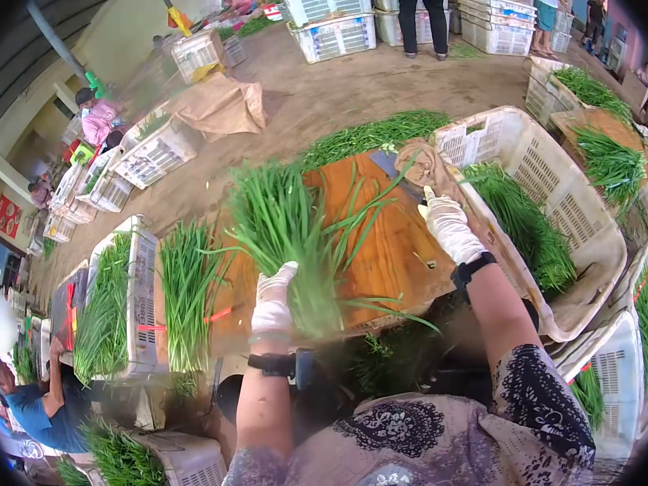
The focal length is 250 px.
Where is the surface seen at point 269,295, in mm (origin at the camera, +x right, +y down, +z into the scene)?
(-89, 85, 392)

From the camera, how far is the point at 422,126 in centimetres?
98.3

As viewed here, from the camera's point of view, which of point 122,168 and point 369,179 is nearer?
point 369,179

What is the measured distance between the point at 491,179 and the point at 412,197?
0.523 metres

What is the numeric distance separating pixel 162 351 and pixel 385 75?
185.5 cm

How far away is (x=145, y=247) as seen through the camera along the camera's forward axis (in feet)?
2.764

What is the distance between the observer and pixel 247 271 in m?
0.558

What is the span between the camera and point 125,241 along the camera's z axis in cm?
83.3

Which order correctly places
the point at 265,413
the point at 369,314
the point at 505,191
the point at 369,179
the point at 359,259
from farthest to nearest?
the point at 505,191
the point at 369,179
the point at 359,259
the point at 369,314
the point at 265,413

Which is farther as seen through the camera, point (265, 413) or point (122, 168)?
point (122, 168)

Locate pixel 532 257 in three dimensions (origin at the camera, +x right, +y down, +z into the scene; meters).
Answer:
(0.757, 0.054, 0.669)

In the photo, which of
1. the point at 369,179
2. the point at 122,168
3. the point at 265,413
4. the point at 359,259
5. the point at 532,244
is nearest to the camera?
the point at 265,413

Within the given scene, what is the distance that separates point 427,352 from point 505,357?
47.3 cm

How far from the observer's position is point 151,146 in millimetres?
1212

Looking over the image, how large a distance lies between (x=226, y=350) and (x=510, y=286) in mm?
568

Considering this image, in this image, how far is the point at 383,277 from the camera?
18.98 inches

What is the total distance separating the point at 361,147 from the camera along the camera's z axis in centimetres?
98.5

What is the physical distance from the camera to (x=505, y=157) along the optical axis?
0.787 meters

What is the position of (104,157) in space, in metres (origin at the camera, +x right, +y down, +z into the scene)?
(-2.081, -0.816, 1.558)

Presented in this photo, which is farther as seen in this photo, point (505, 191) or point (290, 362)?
point (505, 191)

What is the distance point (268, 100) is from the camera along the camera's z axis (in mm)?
1498

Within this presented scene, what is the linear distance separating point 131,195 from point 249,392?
197.7cm

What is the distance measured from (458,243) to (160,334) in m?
0.745
